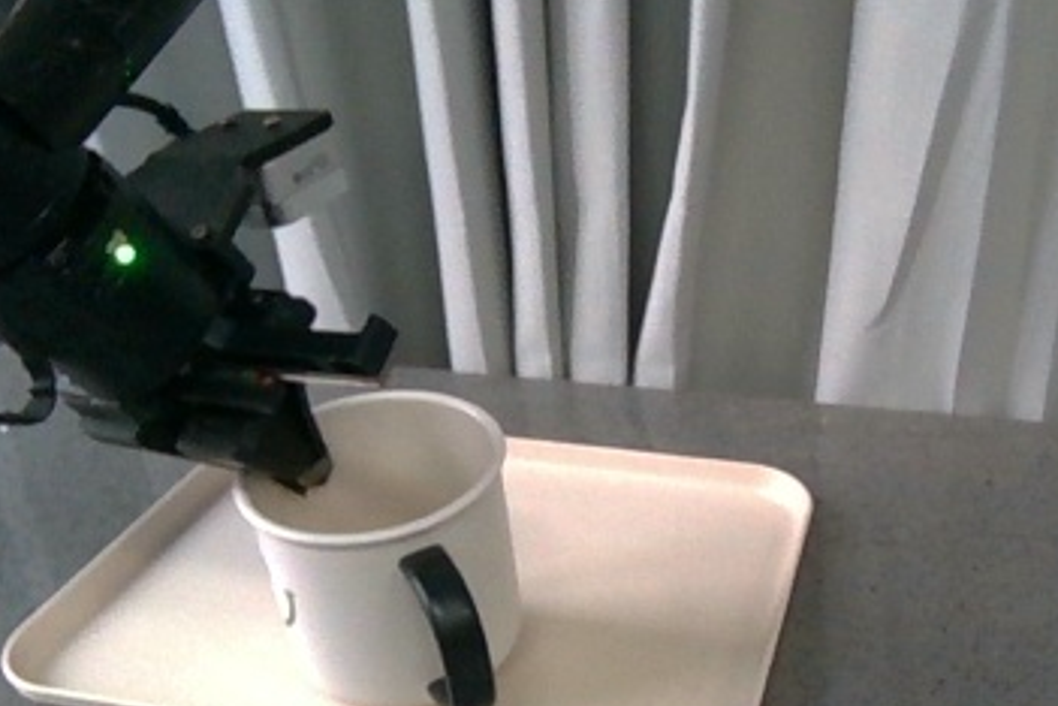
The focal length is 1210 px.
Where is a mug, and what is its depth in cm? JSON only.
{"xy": [393, 568], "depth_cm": 40.5}
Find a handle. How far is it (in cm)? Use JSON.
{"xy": [468, 689], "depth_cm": 41.9}
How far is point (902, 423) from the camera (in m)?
0.659
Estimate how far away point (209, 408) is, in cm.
38.8
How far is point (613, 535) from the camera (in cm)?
56.3
